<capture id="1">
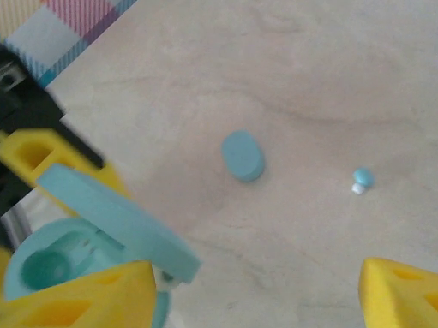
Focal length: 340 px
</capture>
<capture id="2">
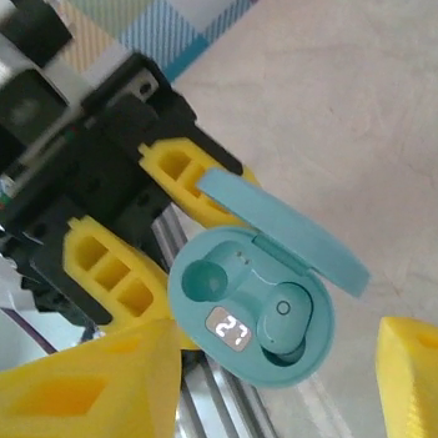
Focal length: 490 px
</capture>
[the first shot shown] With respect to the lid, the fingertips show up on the right side of the frame.
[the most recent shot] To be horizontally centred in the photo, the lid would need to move left.
